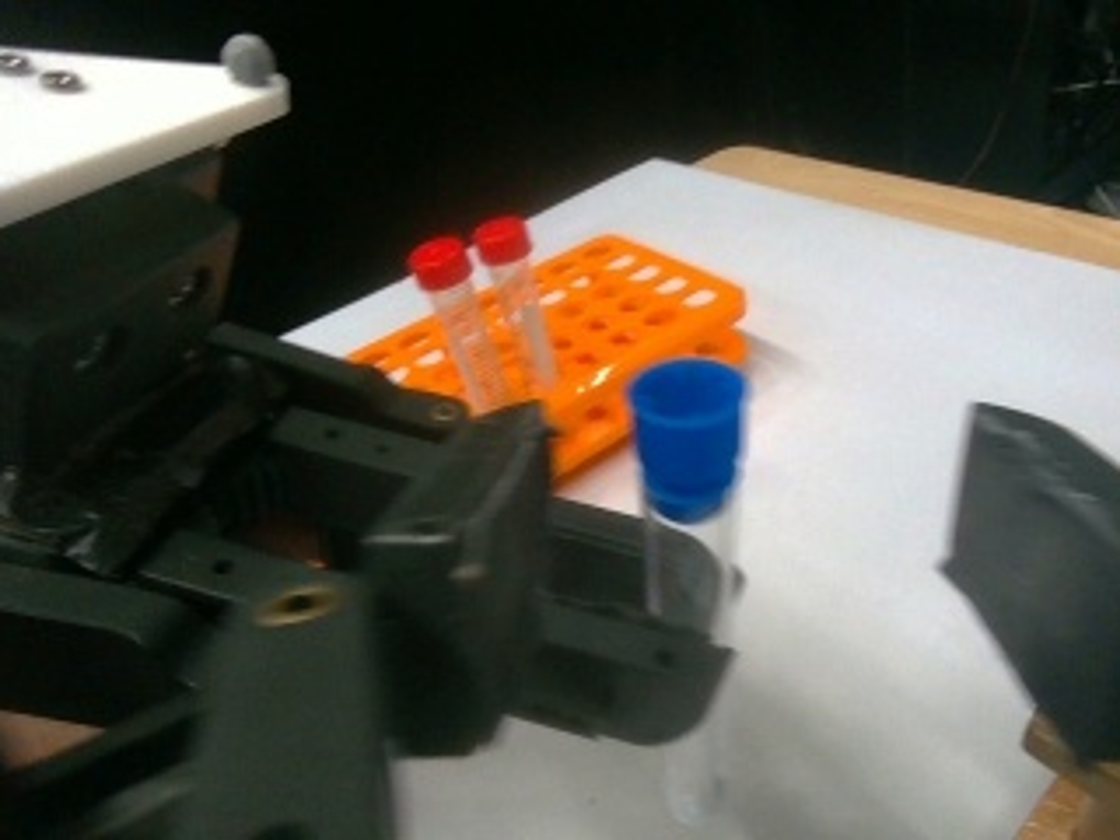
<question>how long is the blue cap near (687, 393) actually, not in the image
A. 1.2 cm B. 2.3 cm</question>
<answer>B</answer>
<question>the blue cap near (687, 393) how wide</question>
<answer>1.4 cm</answer>
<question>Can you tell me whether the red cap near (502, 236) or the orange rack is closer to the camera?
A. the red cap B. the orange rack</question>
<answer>A</answer>
